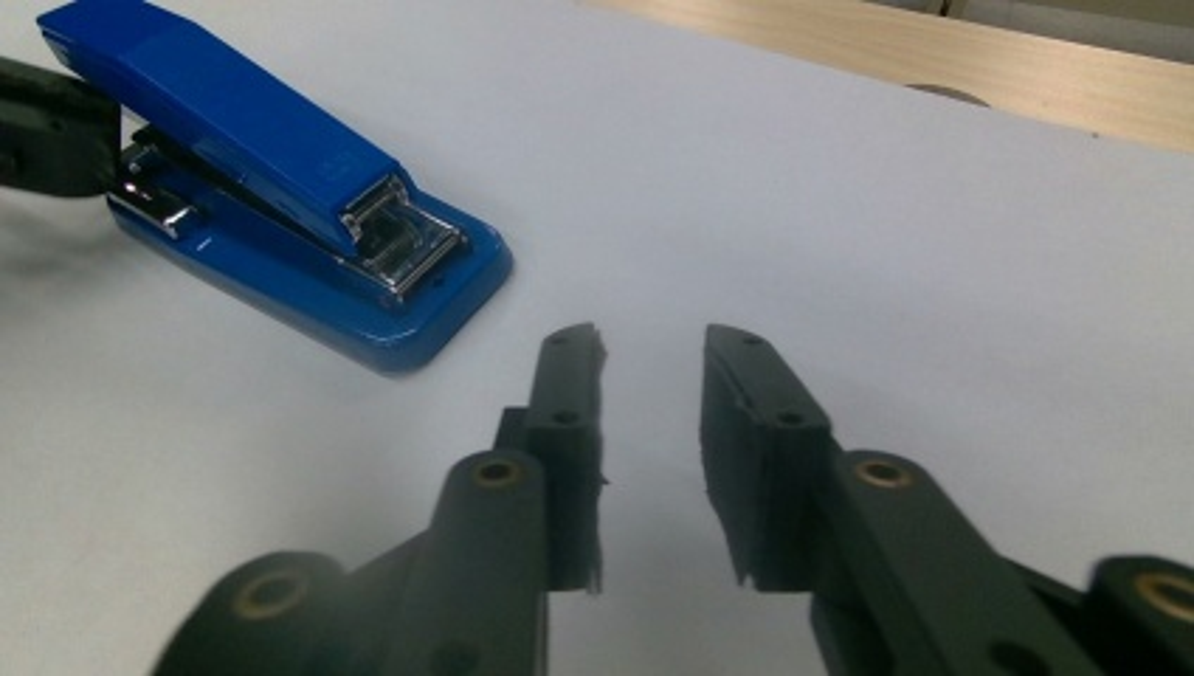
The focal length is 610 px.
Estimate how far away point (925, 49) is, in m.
0.27
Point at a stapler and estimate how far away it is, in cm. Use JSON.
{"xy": [254, 190], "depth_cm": 15.4}
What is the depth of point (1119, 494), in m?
0.12
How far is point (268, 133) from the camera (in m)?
0.15
